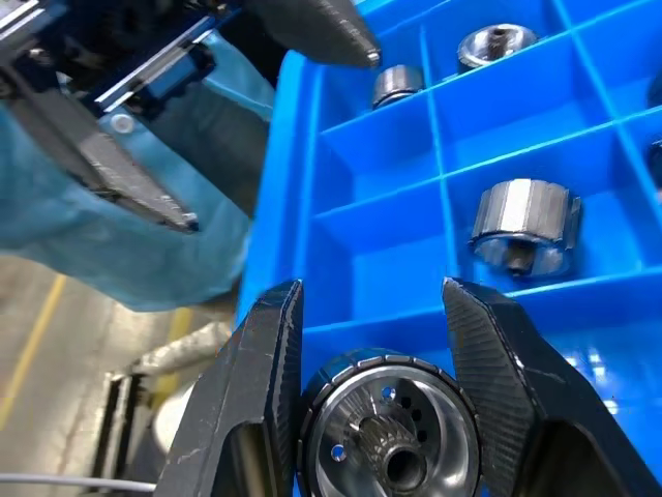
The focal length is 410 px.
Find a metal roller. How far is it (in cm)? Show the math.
Position in the image: (389, 429)
Endpoints: (303, 422), (474, 422)
Apparent size = 474 − 303 = 171 px
Physical size ≈ 3.2 cm
Depth = focal length × physical size / apparent size = 410 × 3.2 / 171 = 7.7 cm
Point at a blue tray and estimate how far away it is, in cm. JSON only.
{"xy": [341, 217], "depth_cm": 16.6}
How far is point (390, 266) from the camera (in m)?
0.17
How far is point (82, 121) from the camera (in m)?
0.11
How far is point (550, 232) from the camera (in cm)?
12.4
